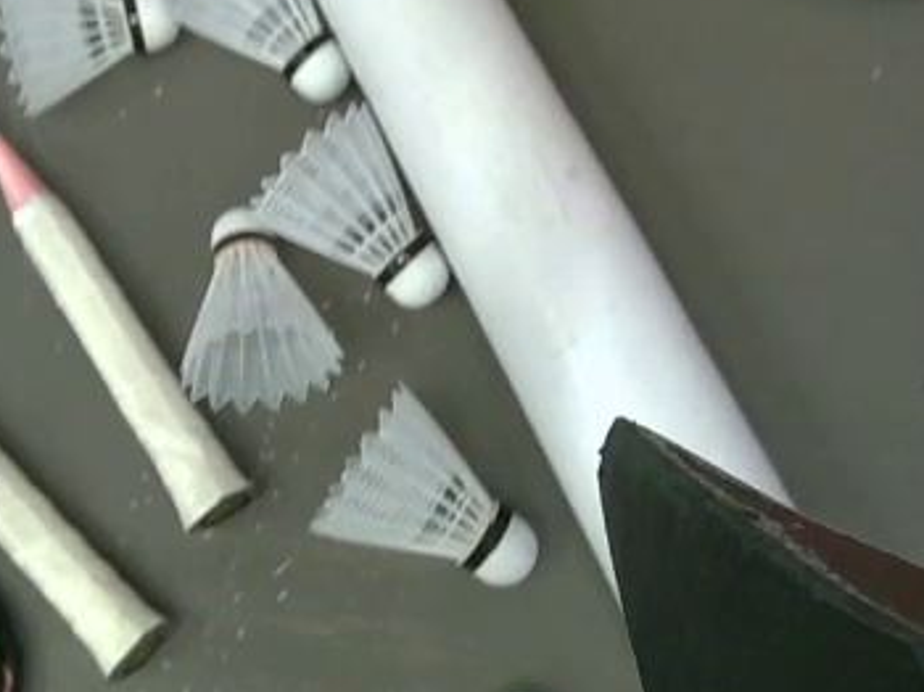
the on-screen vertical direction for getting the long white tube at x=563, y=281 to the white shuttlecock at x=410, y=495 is down
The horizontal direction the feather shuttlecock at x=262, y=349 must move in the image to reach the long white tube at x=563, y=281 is right.
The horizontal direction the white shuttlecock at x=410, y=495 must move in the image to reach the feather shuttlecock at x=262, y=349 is left.
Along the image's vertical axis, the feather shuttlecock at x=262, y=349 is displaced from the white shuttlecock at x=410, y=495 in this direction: up.
